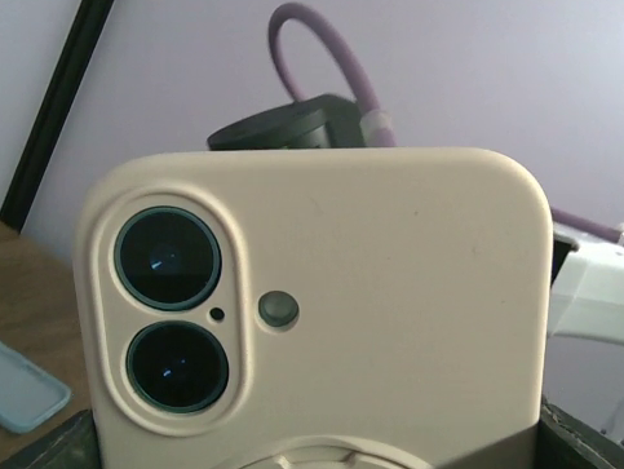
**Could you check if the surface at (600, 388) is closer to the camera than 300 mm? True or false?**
false

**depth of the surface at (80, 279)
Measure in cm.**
Its depth is about 7.7 cm.

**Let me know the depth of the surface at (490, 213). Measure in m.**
0.071 m, roughly.

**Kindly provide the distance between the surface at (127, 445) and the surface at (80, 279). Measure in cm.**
I get 2.8 cm.

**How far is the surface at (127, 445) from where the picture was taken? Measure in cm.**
Approximately 8.1 cm.

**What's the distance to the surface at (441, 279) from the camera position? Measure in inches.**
2.9 in from the camera.

